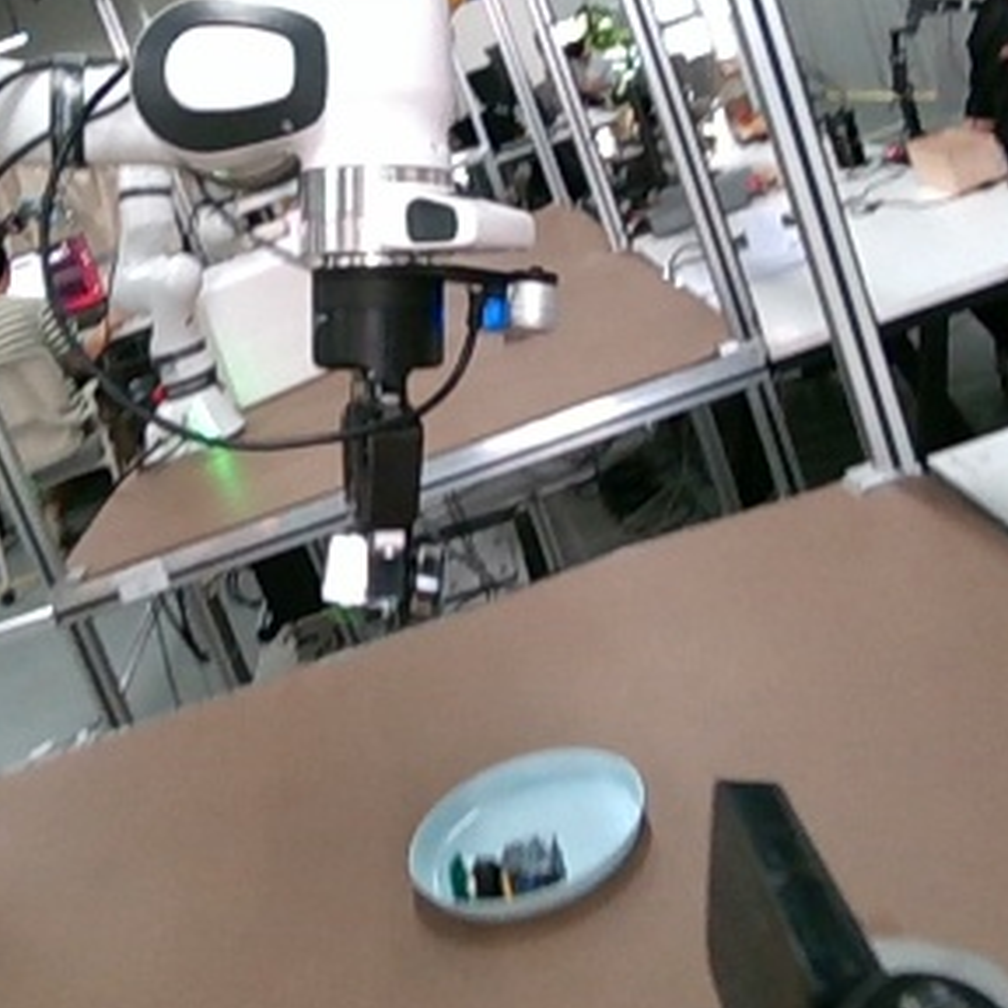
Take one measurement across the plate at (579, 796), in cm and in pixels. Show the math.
Actual span ≈ 18.3 cm
Opposite edges: (410, 875), (643, 797)
Span in the image = √((643 - 410)² + (875 - 797)²) = 246 px
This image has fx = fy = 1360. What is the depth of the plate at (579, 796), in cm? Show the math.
Distance = focal length · actual span / span in the image = 1360 · 18.3 / 246 = 101.2 cm
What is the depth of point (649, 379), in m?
2.117
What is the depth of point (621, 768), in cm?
103.4
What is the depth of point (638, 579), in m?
1.422
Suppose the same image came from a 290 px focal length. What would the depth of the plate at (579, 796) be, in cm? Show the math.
Distance = focal length · actual span / span in the image = 290 · 18.3 / 246 = 21.6 cm
